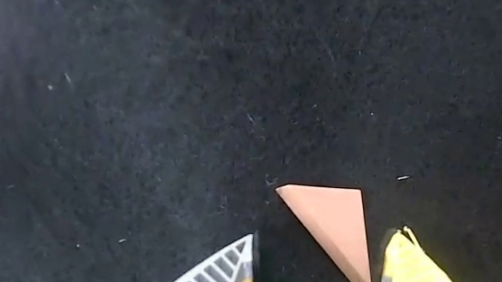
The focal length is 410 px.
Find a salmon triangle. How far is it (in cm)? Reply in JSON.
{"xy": [330, 222], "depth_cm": 16.3}
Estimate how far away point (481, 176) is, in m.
0.166
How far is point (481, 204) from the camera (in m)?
0.165
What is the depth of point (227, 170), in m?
0.165
